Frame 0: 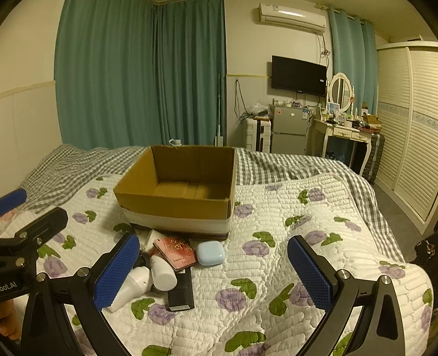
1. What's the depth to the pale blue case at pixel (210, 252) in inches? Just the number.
11.1
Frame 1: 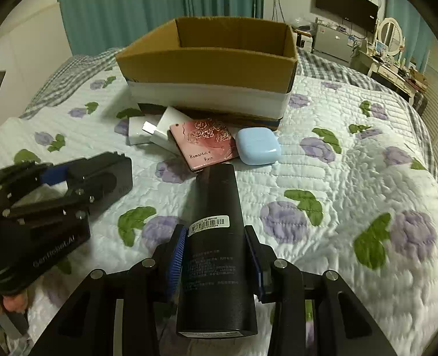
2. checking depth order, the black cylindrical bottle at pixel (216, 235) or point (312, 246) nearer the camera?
black cylindrical bottle at pixel (216, 235)
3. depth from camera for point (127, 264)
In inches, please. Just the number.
5.3
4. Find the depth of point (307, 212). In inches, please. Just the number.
6.2
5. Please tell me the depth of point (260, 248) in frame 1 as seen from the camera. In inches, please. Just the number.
3.6
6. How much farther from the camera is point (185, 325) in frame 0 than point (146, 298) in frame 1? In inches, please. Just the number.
5.0
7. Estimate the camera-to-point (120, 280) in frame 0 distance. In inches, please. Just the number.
2.9
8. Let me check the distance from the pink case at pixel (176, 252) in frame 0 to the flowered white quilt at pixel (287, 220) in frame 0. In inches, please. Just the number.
9.6
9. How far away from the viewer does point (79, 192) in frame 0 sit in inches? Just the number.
15.7
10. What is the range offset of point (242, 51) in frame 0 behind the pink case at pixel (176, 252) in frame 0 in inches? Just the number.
60.5
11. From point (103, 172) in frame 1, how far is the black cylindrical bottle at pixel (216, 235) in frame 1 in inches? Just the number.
4.3
